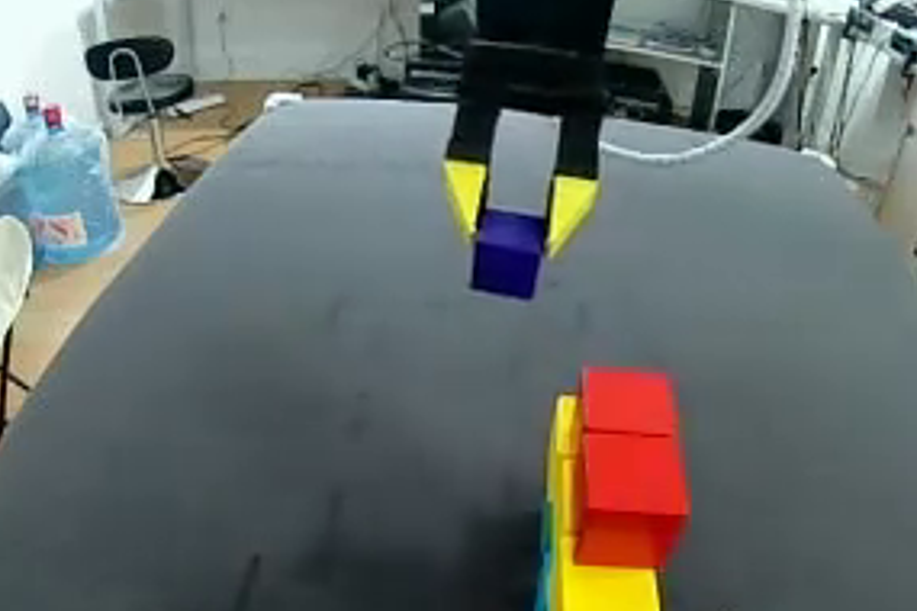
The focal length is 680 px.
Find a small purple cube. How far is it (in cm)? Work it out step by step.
Pixel: (509, 242)
Edges: (503, 293), (514, 213)
Size in the image = √((514 - 503)² + (293 - 213)²) = 81 px
Physical size ≈ 3.8 cm
Depth = focal length · physical size / size in the image = 680 · 3.8 / 81 = 31.9 cm
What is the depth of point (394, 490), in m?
0.340
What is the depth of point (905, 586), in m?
0.301
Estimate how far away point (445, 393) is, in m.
0.394
